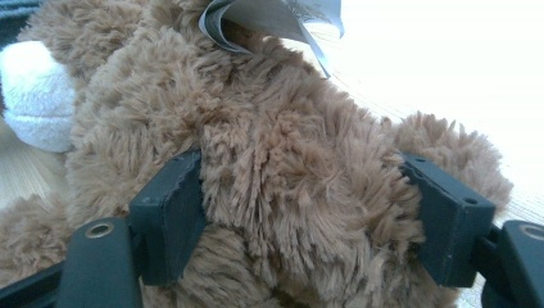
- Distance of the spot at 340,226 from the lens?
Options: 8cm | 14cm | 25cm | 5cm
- 8cm
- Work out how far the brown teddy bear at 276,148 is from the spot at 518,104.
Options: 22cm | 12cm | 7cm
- 22cm
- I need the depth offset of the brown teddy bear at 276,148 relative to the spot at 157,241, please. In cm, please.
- 2cm
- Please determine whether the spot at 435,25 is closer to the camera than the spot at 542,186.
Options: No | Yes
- No
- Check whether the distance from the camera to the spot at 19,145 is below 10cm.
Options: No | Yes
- No
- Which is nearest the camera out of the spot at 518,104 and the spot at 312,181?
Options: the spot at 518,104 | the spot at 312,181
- the spot at 312,181
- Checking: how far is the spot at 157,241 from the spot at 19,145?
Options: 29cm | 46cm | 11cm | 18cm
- 29cm
